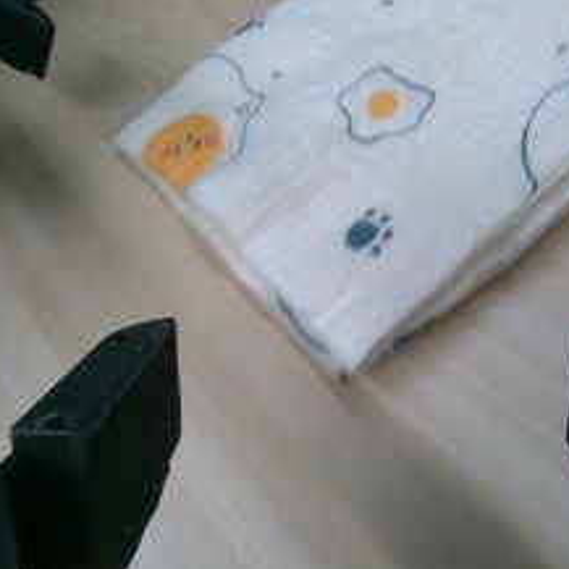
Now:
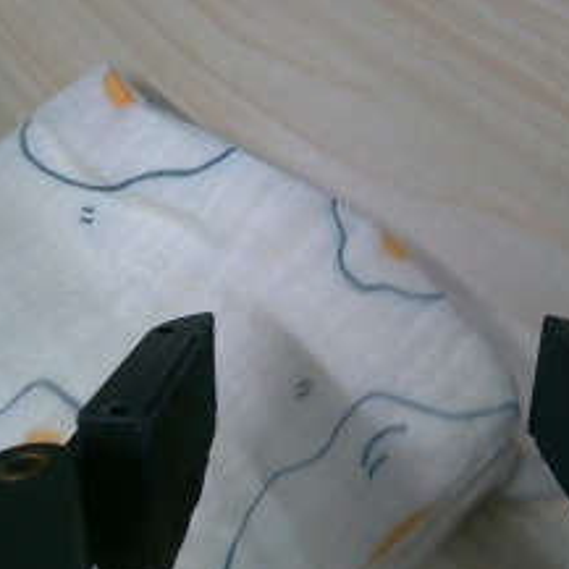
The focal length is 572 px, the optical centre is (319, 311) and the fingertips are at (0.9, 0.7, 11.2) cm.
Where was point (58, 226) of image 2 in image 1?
[369, 7]
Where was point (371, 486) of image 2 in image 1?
out of view
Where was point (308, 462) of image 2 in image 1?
out of view
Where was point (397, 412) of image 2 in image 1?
out of view
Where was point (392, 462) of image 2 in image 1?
out of view
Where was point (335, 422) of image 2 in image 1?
out of view
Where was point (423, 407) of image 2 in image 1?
out of view
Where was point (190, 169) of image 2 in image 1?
out of view
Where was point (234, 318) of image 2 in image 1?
[506, 28]
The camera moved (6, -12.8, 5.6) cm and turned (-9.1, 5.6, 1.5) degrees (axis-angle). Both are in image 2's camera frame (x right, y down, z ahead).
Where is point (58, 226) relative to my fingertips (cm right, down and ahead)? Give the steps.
Same point in image 1: (369, 7)
Lens distortion: small
Without the rotation = (369, 7) rotated by (9.1, -5.6, -1.5) degrees = (305, -121)
Disparity in y = -121 − 226 = -347 px
Pixels from centre = -121 − 311 = -432 px
Depth = (focal length × move down − pixels from centre × move ahead) ÷ disparity = (572 × (-12.8) − (-432) × 5.6) ÷ (-347) = (-7321.6 − (-2419.2)) ÷ (-347) = -4902.4 ÷ (-347) = 14.1 cm
Right of the camera = (x − centre x) × depth ÷ focal length = (58 − 319) × 14.1 ÷ 572 = -6.4 cm
Down from the camera = (y − centre y) × depth ÷ focal length = (226 − 311) × 14.1 ÷ 572 = -2.1 cm
Offset = (right, down, depth) − fingertips = (-6.4, -2.1, 14.1) − (0.9, 0.7, 11.2) = (-7.3, -2.8, 2.9) cm
Between the fingers? no
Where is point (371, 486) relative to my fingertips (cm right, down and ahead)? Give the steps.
Same point in image 1: out of view, so can't triangulate
Depth ≈ 11.5 cm
Right of the camera = (x − centre x) × depth ÷ focal length = (371 − 319) × 11.5 ÷ 572 = 1.0 cm
Down from the camera = (y − centre y) × depth ÷ focal length = (486 − 311) × 11.5 ÷ 572 = 3.5 cm
Offset = (right, down, depth) − fingertips = (1.0, 3.5, 11.5) − (0.9, 0.7, 11.2) = (0.1, 2.8, 0.3) cm
Between the fingers? no
